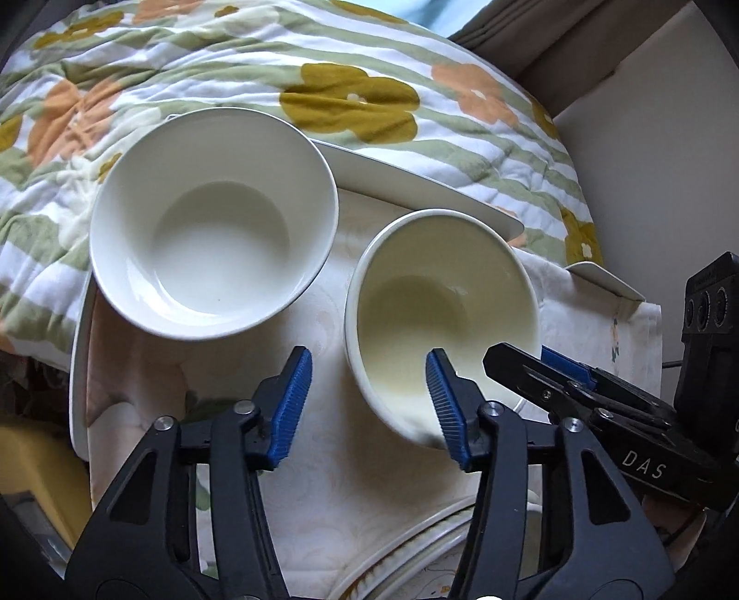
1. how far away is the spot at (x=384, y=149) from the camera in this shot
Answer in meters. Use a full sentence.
The spot at (x=384, y=149) sits 0.454 m from the camera.
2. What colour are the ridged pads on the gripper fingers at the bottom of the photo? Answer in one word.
Blue
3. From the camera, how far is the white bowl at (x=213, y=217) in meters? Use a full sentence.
Along the camera's viewing axis, the white bowl at (x=213, y=217) is 0.149 m out.
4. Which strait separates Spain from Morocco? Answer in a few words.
The Strait of Gibraltar
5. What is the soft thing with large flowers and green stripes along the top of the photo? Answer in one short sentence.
It is a piece of bedding, such as a quilt or duvet.
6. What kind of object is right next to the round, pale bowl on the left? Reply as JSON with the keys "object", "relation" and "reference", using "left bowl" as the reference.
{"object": "another bowl", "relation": "next to", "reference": "left bowl"}
